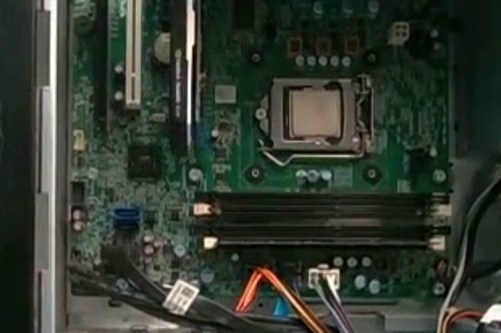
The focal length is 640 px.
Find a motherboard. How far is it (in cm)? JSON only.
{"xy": [261, 86], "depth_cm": 41.3}
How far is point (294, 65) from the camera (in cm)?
41.1
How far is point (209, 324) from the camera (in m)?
0.353
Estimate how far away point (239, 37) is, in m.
0.413
